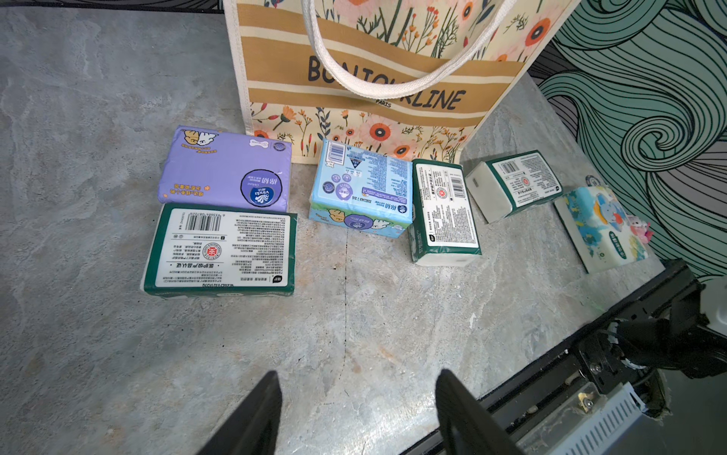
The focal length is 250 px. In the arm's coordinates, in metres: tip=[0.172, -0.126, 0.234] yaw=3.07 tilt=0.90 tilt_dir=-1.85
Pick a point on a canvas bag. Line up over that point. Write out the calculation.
Canvas bag: pixel (390, 41)
Spot straight below the gripper: (310, 358)
Gap right in the picture ~ 0.048 m
Gap up in the picture ~ 0.281 m
Picture right, in the arm's axes = (cos(yaw), sin(yaw)) = (cos(3.07), sin(3.07)) = (-0.997, 0.072)
Picture up, in the arm's axes = (-sin(yaw), cos(yaw)) = (-0.072, -0.997)
Move = gap right * picture right + gap up * picture up = 0.048 * (-0.997, 0.072) + 0.281 * (-0.072, -0.997) = (-0.068, -0.277) m
New position = tip + move = (0.172, -0.126) + (-0.068, -0.277) = (0.104, -0.403) m
Length of the move = sqrt((-0.068)**2 + (-0.277)**2) = 0.285 m
Lined up to begin with (within 0.02 m)? 0.285 >= 0.02, so no
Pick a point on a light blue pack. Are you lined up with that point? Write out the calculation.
Light blue pack: pixel (362, 188)
Spot straight below the gripper: (310, 358)
Gap right in the picture ~ 0.048 m
Gap up in the picture ~ 0.188 m
Picture right, in the arm's axes = (cos(yaw), sin(yaw)) = (cos(3.07), sin(3.07)) = (-0.997, 0.072)
Picture up, in the arm's axes = (-sin(yaw), cos(yaw)) = (-0.072, -0.997)
Move = gap right * picture right + gap up * picture up = 0.048 * (-0.997, 0.072) + 0.188 * (-0.072, -0.997) = (-0.061, -0.184) m
New position = tip + move = (0.172, -0.126) + (-0.061, -0.184) = (0.111, -0.310) m
Length of the move = sqrt((-0.061)**2 + (-0.184)**2) = 0.194 m
Lined up (within 0.02 m)? 0.194 >= 0.02, so no
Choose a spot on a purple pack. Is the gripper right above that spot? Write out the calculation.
Purple pack: pixel (228, 169)
Spot straight below the gripper: (310, 358)
Gap right in the picture ~ -0.113 m
Gap up in the picture ~ 0.189 m
Picture right, in the arm's axes = (cos(yaw), sin(yaw)) = (cos(3.07), sin(3.07)) = (-0.997, 0.072)
Picture up, in the arm's axes = (-sin(yaw), cos(yaw)) = (-0.072, -0.997)
Move = gap right * picture right + gap up * picture up = -0.113 * (-0.997, 0.072) + 0.189 * (-0.072, -0.997) = (0.099, -0.197) m
New position = tip + move = (0.172, -0.126) + (0.099, -0.197) = (0.271, -0.323) m
Length of the move = sqrt(0.099**2 + (-0.197)**2) = 0.220 m
Lined up (within 0.02 m)? 0.220 >= 0.02, so no
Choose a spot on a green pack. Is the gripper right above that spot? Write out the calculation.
Green pack: pixel (223, 251)
Spot straight below the gripper: (310, 358)
Gap right in the picture ~ -0.100 m
Gap up in the picture ~ 0.097 m
Picture right, in the arm's axes = (cos(yaw), sin(yaw)) = (cos(3.07), sin(3.07)) = (-0.997, 0.072)
Picture up, in the arm's axes = (-sin(yaw), cos(yaw)) = (-0.072, -0.997)
Move = gap right * picture right + gap up * picture up = -0.100 * (-0.997, 0.072) + 0.097 * (-0.072, -0.997) = (0.093, -0.104) m
New position = tip + move = (0.172, -0.126) + (0.093, -0.104) = (0.265, -0.230) m
Length of the move = sqrt(0.093**2 + (-0.104)**2) = 0.140 m
Lined up (within 0.02 m)? 0.140 >= 0.02, so no
